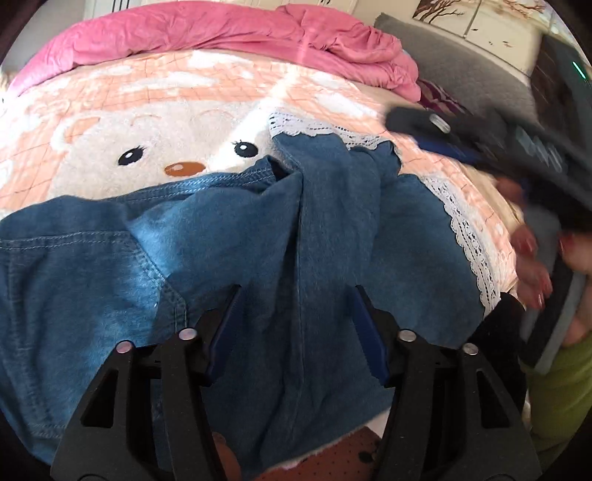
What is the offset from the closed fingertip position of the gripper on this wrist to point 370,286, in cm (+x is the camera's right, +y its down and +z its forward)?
(5.1, -0.1, 1.6)

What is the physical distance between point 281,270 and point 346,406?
0.089 m

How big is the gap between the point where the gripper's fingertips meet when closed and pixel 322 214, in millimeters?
52

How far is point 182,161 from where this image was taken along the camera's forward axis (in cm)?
18.1

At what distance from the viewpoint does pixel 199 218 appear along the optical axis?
11.0 cm

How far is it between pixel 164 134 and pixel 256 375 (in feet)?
0.775

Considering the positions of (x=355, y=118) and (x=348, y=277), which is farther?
(x=355, y=118)

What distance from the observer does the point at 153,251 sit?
0.335ft

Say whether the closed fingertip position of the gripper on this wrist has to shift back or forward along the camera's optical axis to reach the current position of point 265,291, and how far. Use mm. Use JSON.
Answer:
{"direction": "back", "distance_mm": 20}

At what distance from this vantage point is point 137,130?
189 millimetres

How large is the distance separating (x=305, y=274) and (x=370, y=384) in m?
0.080

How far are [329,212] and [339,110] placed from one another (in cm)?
32.3

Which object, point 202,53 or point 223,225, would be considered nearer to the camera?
point 223,225

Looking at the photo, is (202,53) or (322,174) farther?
(202,53)

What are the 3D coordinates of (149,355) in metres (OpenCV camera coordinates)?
(-0.054, 0.044, 0.063)

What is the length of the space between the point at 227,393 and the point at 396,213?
0.642 feet

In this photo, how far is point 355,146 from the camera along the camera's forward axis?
0.249 meters

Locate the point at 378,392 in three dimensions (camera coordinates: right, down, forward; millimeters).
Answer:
(51, 97, 110)

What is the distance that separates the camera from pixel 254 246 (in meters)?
0.117

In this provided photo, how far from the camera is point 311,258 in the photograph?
4.94 inches

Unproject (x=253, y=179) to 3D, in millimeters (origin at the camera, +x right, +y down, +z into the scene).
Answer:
(-28, -37, 145)

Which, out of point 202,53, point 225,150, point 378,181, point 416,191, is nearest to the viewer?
point 378,181

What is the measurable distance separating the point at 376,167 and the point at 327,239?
10.7 centimetres

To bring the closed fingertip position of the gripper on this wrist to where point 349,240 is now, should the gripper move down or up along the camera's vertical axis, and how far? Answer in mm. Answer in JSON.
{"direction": "up", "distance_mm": 32}

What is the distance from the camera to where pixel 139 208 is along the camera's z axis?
119 millimetres

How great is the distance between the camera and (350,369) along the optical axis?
112mm

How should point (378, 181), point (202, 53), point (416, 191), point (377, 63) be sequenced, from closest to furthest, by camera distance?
1. point (378, 181)
2. point (416, 191)
3. point (202, 53)
4. point (377, 63)
